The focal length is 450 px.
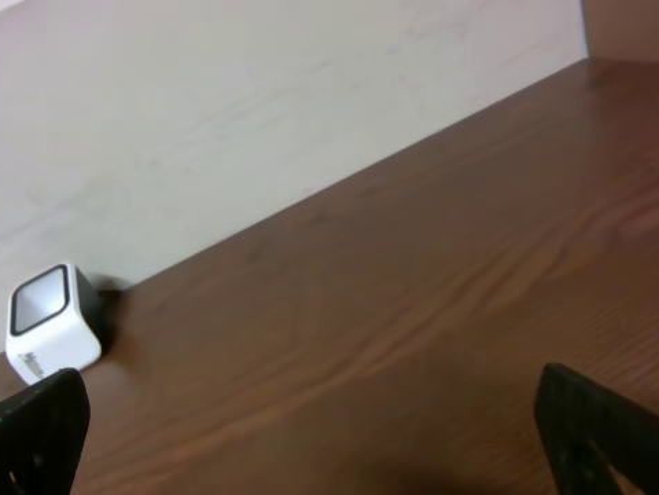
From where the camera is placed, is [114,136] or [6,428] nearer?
[6,428]

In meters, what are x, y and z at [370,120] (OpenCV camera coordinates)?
(0.052, -0.166, 0.585)

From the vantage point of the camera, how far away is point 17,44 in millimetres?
462

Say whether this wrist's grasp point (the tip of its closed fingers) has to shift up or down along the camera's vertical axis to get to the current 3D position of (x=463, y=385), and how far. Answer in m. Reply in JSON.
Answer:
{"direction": "down", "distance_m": 0.053}

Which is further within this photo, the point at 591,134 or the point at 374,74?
the point at 374,74

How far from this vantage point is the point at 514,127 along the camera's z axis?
0.546 meters

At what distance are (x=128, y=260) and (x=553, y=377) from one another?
1.912 feet

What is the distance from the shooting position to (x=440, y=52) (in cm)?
57.3

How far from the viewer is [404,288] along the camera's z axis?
38.6 cm

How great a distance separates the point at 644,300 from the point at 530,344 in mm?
75

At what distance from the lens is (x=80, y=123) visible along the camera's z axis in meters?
0.505

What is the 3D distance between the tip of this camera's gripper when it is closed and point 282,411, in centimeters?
24.8

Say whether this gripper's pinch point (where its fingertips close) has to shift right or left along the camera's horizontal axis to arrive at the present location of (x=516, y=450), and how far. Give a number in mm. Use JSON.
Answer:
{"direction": "right", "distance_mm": 105}

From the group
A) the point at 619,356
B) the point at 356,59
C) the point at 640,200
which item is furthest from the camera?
the point at 356,59

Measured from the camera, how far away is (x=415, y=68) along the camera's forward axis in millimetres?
573

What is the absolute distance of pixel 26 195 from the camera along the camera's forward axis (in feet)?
1.712

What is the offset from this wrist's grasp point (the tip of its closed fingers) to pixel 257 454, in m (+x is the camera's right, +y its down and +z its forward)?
(-0.044, 0.107, 0.208)

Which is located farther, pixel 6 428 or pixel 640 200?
pixel 640 200

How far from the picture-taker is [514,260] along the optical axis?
0.362 metres

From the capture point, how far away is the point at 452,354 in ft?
1.020

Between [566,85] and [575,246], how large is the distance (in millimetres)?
331

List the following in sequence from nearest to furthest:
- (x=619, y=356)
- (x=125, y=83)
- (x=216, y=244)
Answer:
(x=619, y=356) < (x=125, y=83) < (x=216, y=244)

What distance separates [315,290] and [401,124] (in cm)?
28.6

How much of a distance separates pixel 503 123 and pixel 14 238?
0.632 m

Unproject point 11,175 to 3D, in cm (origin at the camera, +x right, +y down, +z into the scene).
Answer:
(-38.0, -8.6, 50.9)

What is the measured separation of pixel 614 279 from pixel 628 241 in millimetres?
43

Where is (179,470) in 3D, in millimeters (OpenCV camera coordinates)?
(-109, 162, 316)
